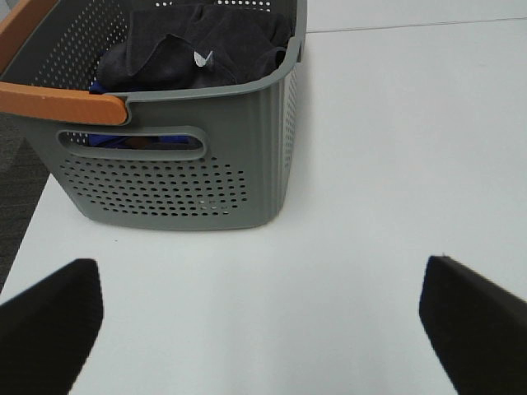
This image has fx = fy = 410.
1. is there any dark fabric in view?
yes, there's some dark fabric in view.
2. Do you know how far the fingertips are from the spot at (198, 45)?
about 414 mm
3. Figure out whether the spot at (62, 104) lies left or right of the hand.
left
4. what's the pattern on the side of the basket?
it's covered in rows of small holes.
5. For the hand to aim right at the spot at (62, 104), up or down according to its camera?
up
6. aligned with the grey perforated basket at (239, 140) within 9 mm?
no
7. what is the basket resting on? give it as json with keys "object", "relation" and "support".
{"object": "basket", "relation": "on", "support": "white surface"}
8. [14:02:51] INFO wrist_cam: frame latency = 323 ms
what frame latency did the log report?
323 ms
